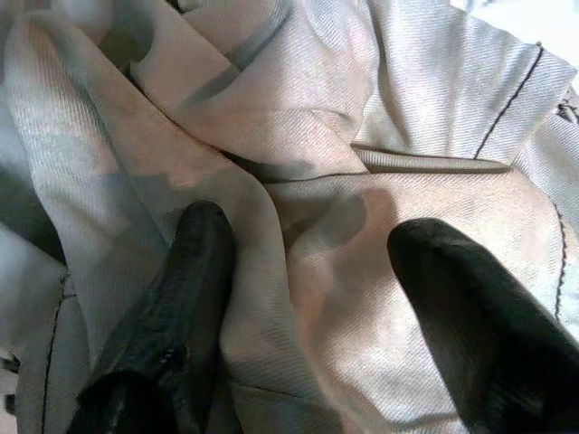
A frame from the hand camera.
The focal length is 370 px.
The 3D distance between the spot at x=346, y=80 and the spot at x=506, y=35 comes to 2.3 inches.
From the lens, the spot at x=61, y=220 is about 4.0 inches away.
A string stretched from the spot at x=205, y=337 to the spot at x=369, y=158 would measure 3.2 inches.
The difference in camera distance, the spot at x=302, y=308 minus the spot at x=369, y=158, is -0.8 inches.
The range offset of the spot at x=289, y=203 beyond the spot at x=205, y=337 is 1.8 inches.
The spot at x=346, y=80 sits 4.5 inches from the camera.
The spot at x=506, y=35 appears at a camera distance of 4.7 inches.
